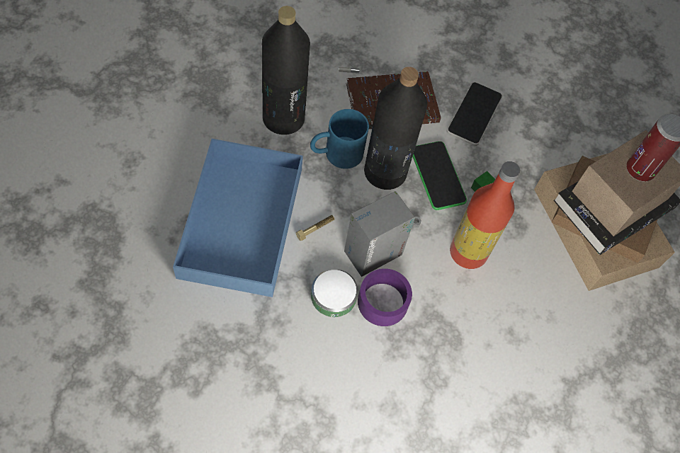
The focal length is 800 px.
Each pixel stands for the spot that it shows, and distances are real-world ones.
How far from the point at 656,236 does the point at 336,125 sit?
0.651m

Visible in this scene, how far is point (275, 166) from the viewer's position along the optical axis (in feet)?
5.250

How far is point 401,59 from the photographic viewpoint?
1.760 metres

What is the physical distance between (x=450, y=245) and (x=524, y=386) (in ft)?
0.976

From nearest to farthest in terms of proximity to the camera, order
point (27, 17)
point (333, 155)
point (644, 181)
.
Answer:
point (644, 181), point (333, 155), point (27, 17)

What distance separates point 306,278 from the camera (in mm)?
1495

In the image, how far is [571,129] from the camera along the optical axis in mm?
1707

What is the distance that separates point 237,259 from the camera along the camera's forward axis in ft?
4.915

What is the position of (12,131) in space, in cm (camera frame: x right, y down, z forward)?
(-65.3, -19.0, 159.3)

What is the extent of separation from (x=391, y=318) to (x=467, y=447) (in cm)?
25.6

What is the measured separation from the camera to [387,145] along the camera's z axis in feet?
4.809

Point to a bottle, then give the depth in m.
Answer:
[395, 131], 1.421 m

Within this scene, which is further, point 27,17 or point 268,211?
point 27,17

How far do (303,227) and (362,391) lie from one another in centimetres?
34.0

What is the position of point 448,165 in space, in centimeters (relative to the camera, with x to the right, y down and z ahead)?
(22.0, -12.3, 162.8)

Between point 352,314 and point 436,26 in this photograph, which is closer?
point 352,314

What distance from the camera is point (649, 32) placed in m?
1.856

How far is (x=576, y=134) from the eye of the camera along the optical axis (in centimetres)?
170.1
